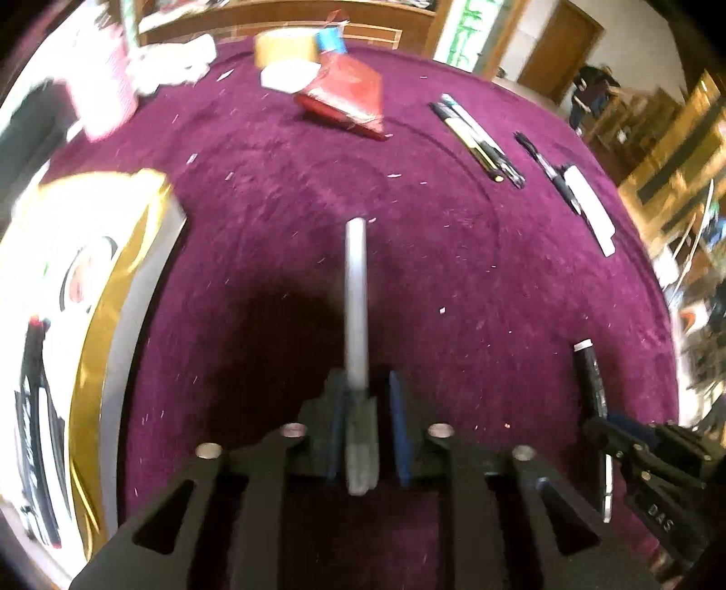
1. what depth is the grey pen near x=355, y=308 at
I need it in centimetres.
Roughly 13.1 centimetres
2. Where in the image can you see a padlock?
Not in this picture
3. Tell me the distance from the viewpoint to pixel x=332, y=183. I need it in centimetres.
Roughly 17.1 centimetres
